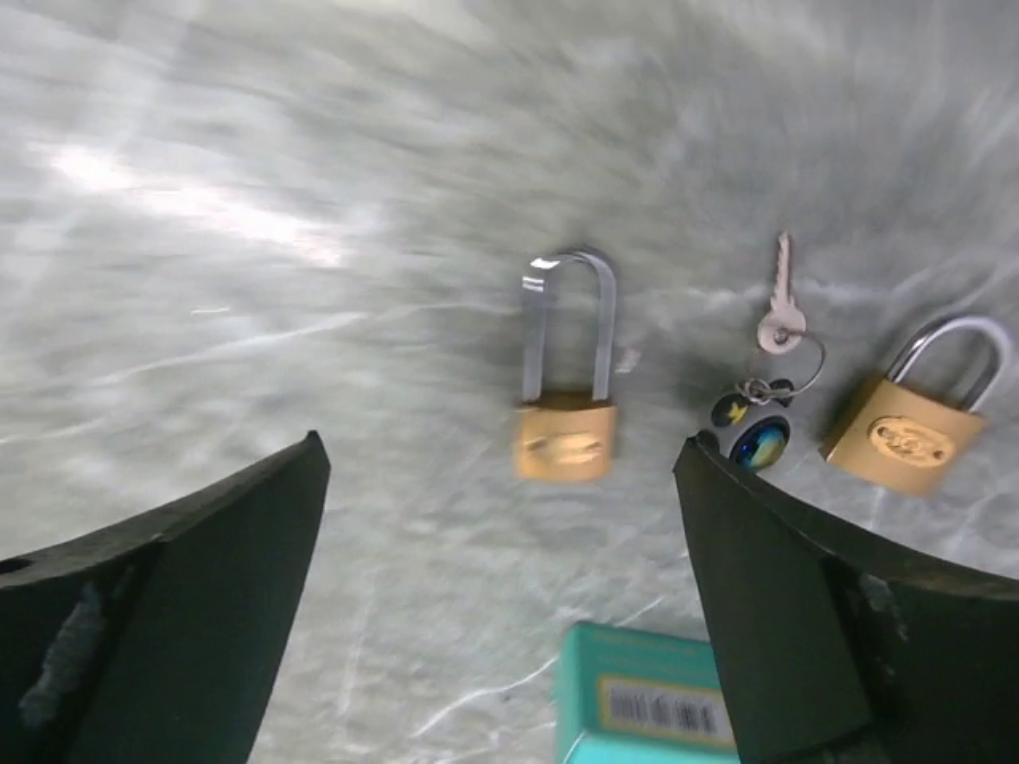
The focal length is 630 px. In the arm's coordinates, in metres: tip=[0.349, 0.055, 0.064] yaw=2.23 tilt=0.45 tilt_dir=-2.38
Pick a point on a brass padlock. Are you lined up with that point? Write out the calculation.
Brass padlock: at (897, 438)
Where the gripper would land: (514, 369)
Offset right in the picture ≈ 0.118 m
Offset up in the picture ≈ -0.016 m
Picture right, in the arm's axes = (cos(yaw), sin(yaw)) = (cos(2.23), sin(2.23)) = (-0.612, 0.790)
Picture up, in the arm's axes = (-sin(yaw), cos(yaw)) = (-0.790, -0.612)
Move = offset right * picture right + offset up * picture up = 0.118 * (-0.612, 0.790) + (-0.016) * (-0.790, -0.612) = (-0.060, 0.103) m
New position = tip + move = (0.349, 0.055) + (-0.060, 0.103) = (0.289, 0.158) m
Length of the move = sqrt((-0.060)^2 + 0.103^2) = 0.119 m
Lined up (within 0.02 m)? 0.119 >= 0.02, so no
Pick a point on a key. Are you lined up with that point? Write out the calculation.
Key: at (776, 338)
Where the gripper would land: (514, 369)
Offset right in the picture ≈ 0.079 m
Offset up in the picture ≈ 0.012 m
Picture right, in the arm's axes = (cos(yaw), sin(yaw)) = (cos(2.23), sin(2.23)) = (-0.612, 0.790)
Picture up, in the arm's axes = (-sin(yaw), cos(yaw)) = (-0.790, -0.612)
Move = offset right * picture right + offset up * picture up = 0.079 * (-0.612, 0.790) + 0.012 * (-0.790, -0.612) = (-0.058, 0.055) m
New position = tip + move = (0.349, 0.055) + (-0.058, 0.055) = (0.291, 0.110) m
Length of the move = sqrt((-0.058)^2 + 0.055^2) = 0.080 m
Lined up (within 0.02 m)? 0.080 >= 0.02, so no
